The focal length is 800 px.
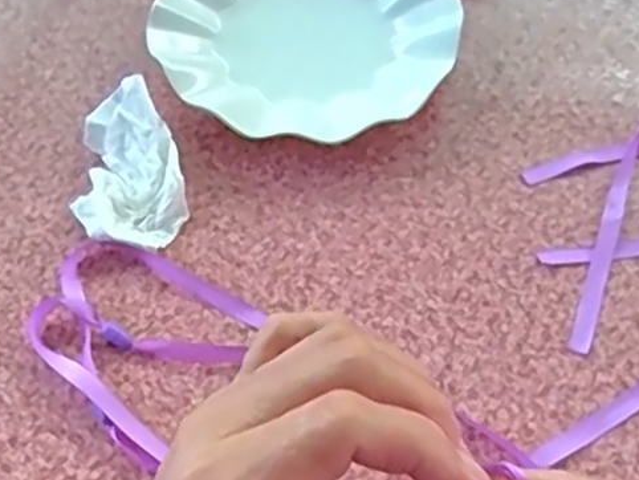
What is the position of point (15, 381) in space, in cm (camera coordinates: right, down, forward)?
(-14.9, 6.9, 39.1)

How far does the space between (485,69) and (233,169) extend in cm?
17.1

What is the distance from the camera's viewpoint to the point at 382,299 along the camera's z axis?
0.417 meters

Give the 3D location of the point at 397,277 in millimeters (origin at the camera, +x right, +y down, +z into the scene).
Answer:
(41, 20, 423)

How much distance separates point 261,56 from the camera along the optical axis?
0.499 meters

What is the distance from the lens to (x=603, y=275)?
425 millimetres

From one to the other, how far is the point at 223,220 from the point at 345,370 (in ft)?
0.733

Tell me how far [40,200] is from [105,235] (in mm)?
52

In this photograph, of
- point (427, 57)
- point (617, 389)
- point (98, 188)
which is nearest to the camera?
point (617, 389)

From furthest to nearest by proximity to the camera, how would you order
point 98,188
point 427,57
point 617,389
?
point 427,57
point 98,188
point 617,389

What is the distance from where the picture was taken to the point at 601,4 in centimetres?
52.9

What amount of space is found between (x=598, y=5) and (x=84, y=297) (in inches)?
14.87

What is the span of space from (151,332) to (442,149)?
196 millimetres

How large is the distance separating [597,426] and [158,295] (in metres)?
0.226

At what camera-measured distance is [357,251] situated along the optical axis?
431 mm

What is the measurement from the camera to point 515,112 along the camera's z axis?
0.481 meters

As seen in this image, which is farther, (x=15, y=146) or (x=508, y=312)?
(x=15, y=146)

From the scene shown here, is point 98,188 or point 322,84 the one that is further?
point 322,84

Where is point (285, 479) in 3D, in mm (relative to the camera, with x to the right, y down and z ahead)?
(-9, 63, 213)

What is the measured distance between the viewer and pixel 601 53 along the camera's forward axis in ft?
1.663

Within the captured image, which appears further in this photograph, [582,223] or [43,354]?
[582,223]

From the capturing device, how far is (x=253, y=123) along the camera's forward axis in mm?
446

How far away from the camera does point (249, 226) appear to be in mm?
439
